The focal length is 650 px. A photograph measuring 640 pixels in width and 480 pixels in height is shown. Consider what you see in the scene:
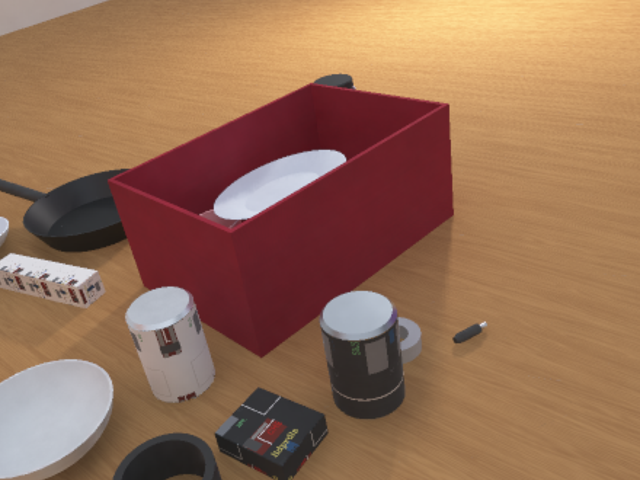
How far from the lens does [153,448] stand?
59.4 centimetres

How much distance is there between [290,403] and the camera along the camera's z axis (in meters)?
0.643

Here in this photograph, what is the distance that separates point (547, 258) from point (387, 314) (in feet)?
1.064

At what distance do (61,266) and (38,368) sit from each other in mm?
235

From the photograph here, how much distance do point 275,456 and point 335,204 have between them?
0.304m

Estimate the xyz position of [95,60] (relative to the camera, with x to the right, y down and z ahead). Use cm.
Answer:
(-77.0, -61.5, 218.7)

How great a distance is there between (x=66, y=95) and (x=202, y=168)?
44.97 inches

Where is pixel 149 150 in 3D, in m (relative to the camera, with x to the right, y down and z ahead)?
(-0.367, -0.192, 1.376)

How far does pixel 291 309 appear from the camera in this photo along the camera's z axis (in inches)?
30.05

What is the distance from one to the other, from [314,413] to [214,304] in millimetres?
210

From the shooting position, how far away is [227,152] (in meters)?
0.954

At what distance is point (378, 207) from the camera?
830mm

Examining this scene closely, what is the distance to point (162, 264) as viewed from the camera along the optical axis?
830mm

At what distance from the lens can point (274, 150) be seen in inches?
40.15

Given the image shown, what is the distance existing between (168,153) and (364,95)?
0.302 meters

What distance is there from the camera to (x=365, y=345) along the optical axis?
1.950ft

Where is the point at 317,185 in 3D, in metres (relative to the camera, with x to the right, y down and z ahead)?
(-0.003, -0.062, 0.737)

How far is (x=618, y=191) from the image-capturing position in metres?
0.955
